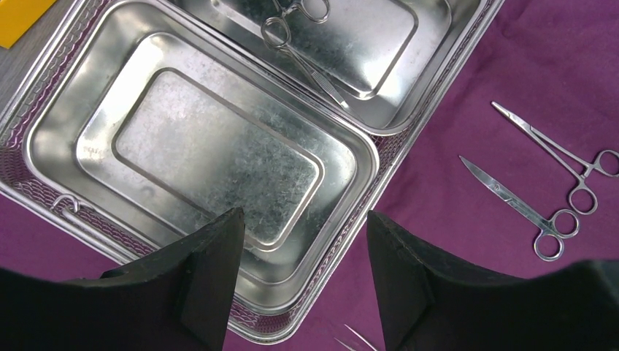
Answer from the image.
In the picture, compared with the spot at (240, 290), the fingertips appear higher.
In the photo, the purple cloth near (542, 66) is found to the right of the gripper.
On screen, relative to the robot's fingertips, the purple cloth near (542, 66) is higher.
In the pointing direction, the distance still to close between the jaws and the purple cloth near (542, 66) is 18.7cm.
